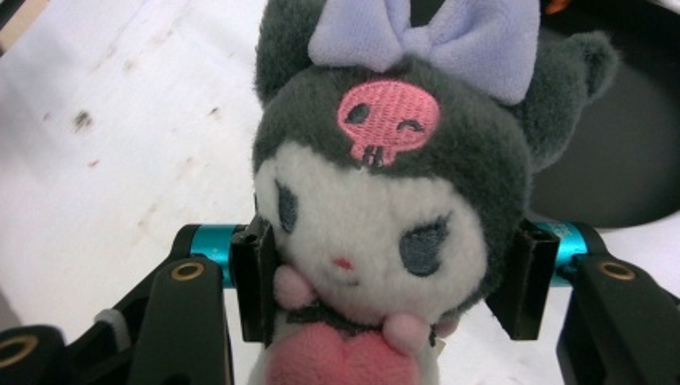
1. Point column 180, row 71 and point column 573, row 268: which one is nearer to the camera?
point column 573, row 268
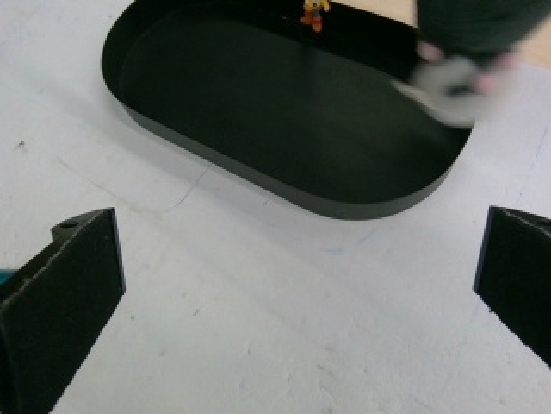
2. Point column 42, row 325 and point column 204, row 76: which one is nearer to the camera?
point column 42, row 325
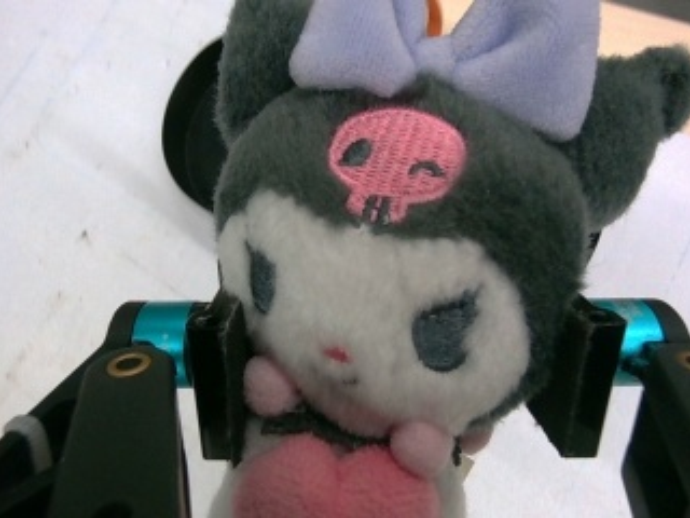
3. Point column 606, row 39 and point column 59, row 93: which one is nearer to the camera?
point column 606, row 39
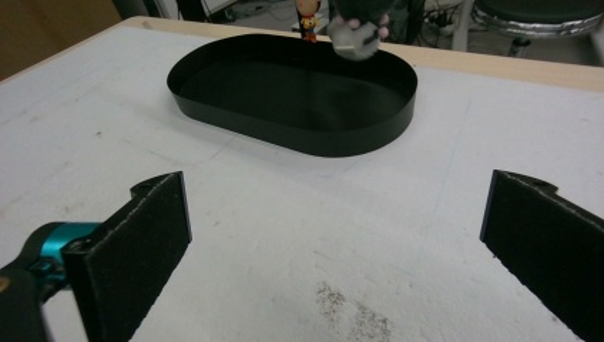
4. Point column 127, row 77 and point column 61, row 150: which one is nearer to the camera?
point column 61, row 150
